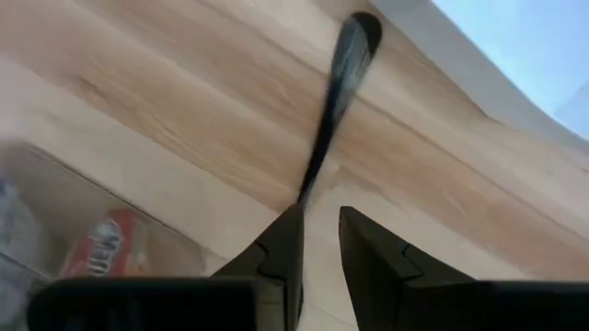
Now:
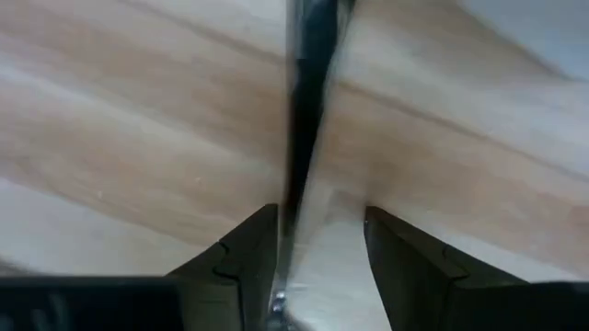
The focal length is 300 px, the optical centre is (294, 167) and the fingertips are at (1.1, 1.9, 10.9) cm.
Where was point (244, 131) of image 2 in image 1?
[290, 115]
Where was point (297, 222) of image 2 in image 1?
[311, 189]
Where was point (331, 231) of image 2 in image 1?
[332, 196]
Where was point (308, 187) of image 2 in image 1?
[323, 161]
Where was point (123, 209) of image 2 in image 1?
[192, 154]
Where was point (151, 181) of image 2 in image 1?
[218, 138]
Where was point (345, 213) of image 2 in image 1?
[345, 184]
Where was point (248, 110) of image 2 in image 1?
[295, 102]
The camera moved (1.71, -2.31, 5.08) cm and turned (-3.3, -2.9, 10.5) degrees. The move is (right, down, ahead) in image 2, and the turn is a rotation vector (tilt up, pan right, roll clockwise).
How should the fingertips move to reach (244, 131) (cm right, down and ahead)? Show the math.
Same point in image 1: (290, 115)
Lens distortion: small
With the camera's turn undone = (290, 115) rotated by (3.3, 2.9, -10.5) degrees = (294, 97)
Shift in x = 294 - 244 = 50 px
Pixels from centre = 294 - 294 = 0 px
Depth = (focal length * move right - pixels from centre * move ahead) / shift = (300 * 1.71 - 0 * 5.08) / 50 = (513 - 0) / 50 = 513 / 50 = 10.3 cm
Right of the camera = (x - centre x) * depth / focal length = (244 - 294) * 10.3 / 300 = -1.7 cm
Down from the camera = (y - centre y) * depth / focal length = (131 - 167) * 10.3 / 300 = -1.2 cm
From the fingertips = (right, down, depth) - fingertips = (-1.7, -1.2, 10.3) - (1.1, 1.9, 10.9) = (-2.8, -3.1, -0.6) cm
Between the fingers? no
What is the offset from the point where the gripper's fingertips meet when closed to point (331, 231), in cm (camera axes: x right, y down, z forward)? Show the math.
Same point in image 1: (332, 196)
Lens distortion: small
With the camera's turn undone = (332, 196) rotated by (3.3, 2.9, -10.5) degrees = (350, 170)
Shift in y = 170 - 231 = -61 px
Pixels from centre = 170 - 167 = 3 px
Depth = (focal length * move down - pixels from centre * move ahead) / shift = (300 * (-2.31) - 3 * 5.08) / (-61) = (-693 - 15.24) / (-61) = -708.24 / (-61) = 11.6 cm
Right of the camera = (x - centre x) * depth / focal length = (331 - 294) * 11.6 / 300 = 1.4 cm
Down from the camera = (y - centre y) * depth / focal length = (231 - 167) * 11.6 / 300 = 2.5 cm
From the fingertips = (right, down, depth) - fingertips = (1.4, 2.5, 11.6) - (1.1, 1.9, 10.9) = (0.3, 0.6, 0.7) cm
Between the fingers? yes
